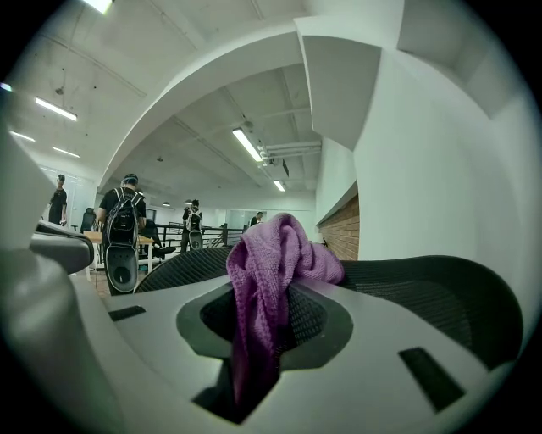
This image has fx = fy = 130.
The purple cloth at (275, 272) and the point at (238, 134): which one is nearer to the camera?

the purple cloth at (275, 272)

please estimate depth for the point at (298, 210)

about 475 centimetres

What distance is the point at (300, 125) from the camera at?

about 217 centimetres

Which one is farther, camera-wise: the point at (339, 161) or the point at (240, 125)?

the point at (240, 125)

